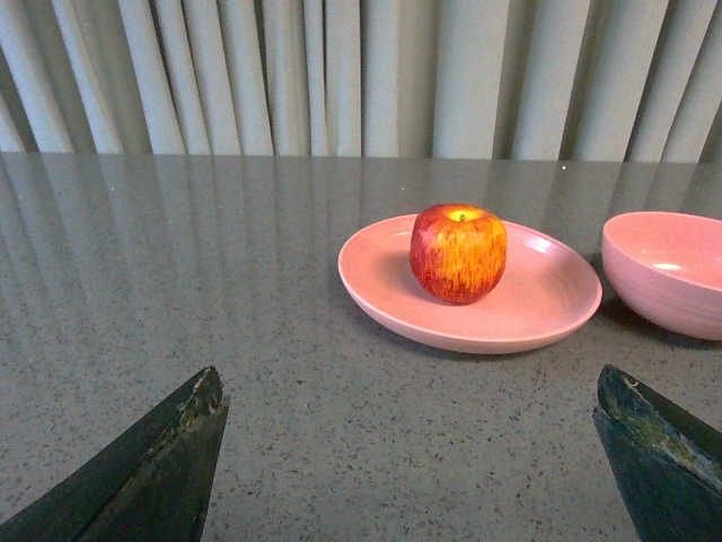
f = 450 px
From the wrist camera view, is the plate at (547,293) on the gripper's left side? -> No
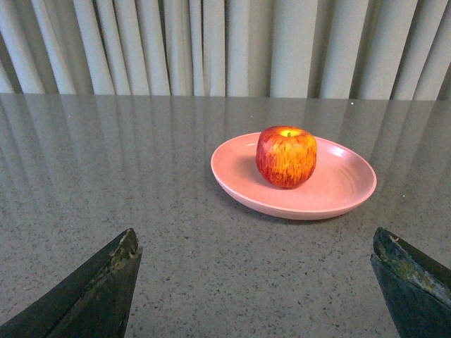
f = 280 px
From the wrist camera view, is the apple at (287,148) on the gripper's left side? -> No
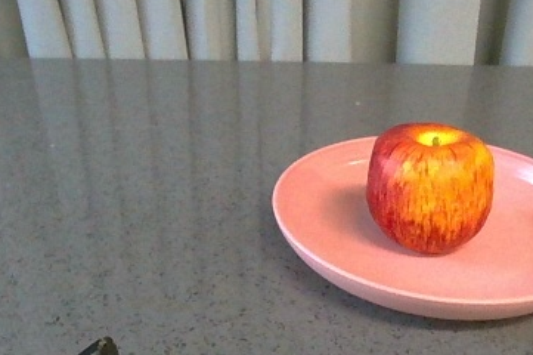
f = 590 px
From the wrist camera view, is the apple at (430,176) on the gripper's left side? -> No
